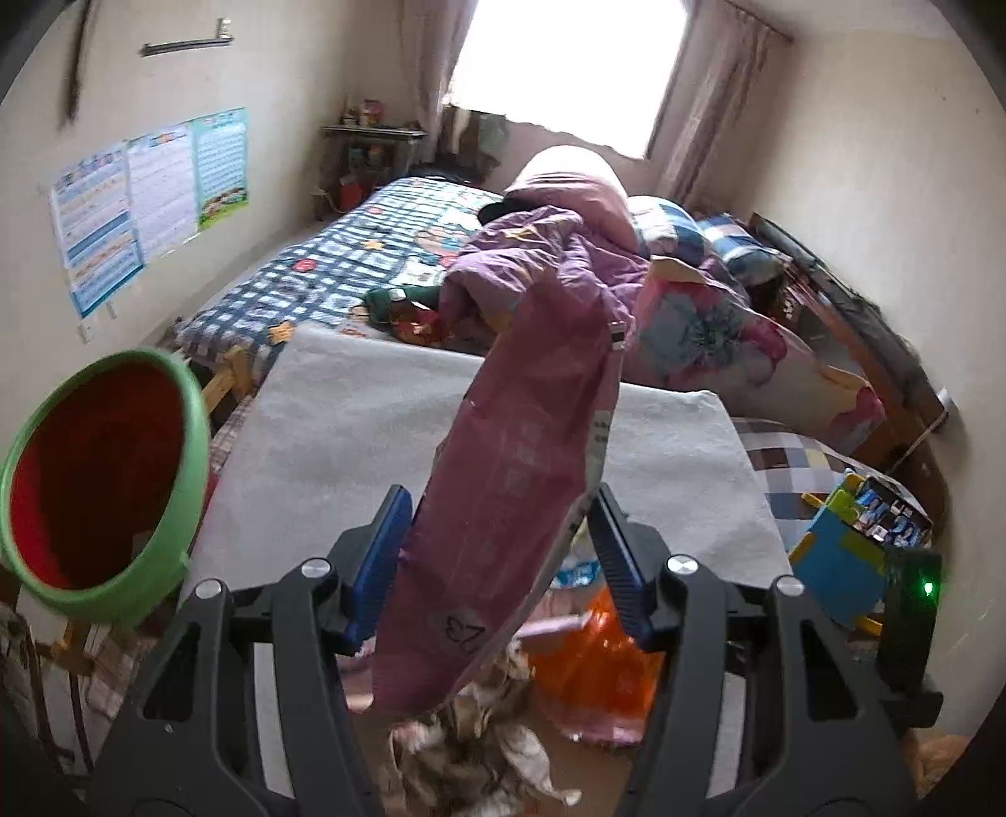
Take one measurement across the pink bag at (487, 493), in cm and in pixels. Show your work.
Physical size ≈ 4.7 cm
Endpoints: (433, 467), (573, 535)
Size in the image = √((573 - 433)² + (535 - 467)²) = 156 px
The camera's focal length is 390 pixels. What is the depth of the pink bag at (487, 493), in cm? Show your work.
Distance from the camera = focal length × physical size / size in the image = 390 × 4.7 / 156 = 11.8 cm
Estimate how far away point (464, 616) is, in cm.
10.7
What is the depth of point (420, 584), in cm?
11.0
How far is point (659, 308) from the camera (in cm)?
79.5
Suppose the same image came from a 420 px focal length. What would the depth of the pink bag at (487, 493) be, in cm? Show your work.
Distance from the camera = focal length × physical size / size in the image = 420 × 4.7 / 156 = 12.7 cm
